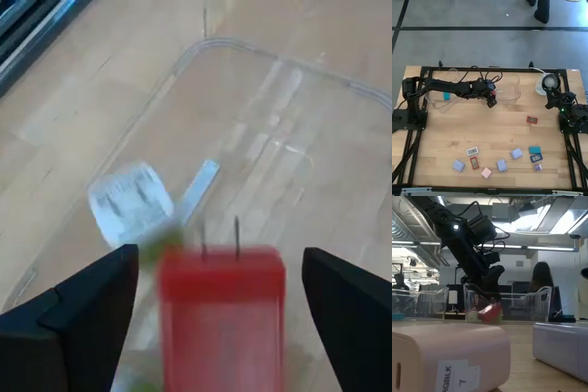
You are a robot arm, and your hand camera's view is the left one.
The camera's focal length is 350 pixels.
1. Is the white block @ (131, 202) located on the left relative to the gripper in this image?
Yes.
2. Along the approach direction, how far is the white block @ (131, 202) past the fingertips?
2.0 in.
